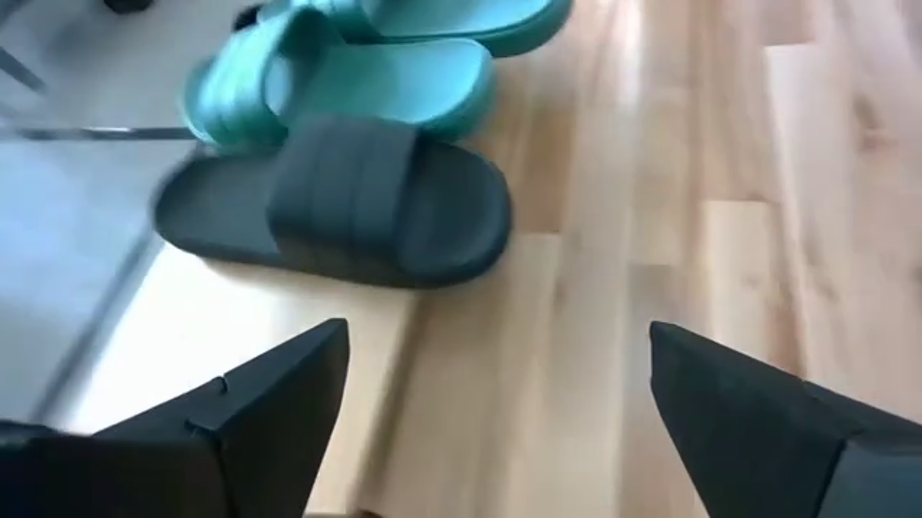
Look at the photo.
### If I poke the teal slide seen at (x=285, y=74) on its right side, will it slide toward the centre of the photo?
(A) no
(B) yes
A

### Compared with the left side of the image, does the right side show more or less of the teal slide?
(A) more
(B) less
B

